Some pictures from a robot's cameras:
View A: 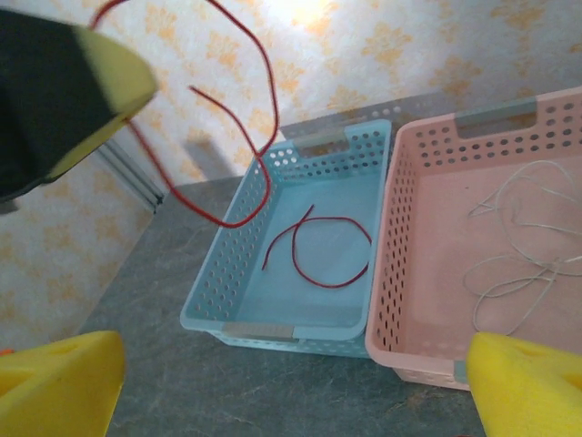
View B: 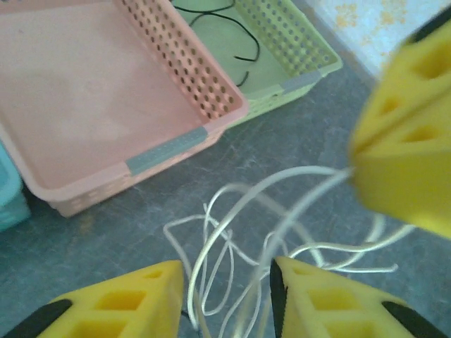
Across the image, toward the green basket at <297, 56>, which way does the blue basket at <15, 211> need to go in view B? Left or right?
Right.
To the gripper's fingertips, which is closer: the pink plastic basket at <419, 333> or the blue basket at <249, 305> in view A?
The pink plastic basket.
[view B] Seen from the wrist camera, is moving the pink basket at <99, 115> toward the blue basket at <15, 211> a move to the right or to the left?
Left.
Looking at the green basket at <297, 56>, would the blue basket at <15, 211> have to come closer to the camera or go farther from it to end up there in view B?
Farther.
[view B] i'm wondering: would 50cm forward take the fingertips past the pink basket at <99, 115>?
Yes.
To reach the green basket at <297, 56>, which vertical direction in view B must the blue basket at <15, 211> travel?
Up.
